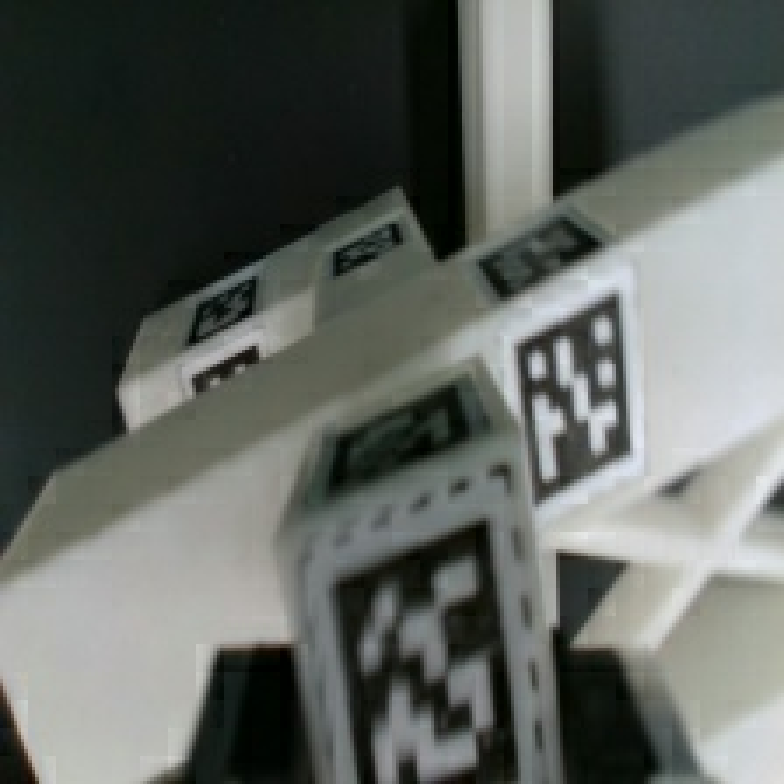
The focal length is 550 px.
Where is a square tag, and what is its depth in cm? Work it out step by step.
Position in the image: (421, 631)
Edges: (343, 671), (503, 650)
Span in pixels = sqrt((503 - 343)^2 + (671 - 650)^2) = 161 px
Actual span ≈ 2.0 cm
Depth = focal length * actual span / span in pixels = 550 * 2.0 / 161 = 6.8 cm
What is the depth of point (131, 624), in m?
0.11
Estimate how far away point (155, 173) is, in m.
0.18
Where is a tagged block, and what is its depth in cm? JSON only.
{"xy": [407, 544], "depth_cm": 6.7}
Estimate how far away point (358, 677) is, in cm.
6.7
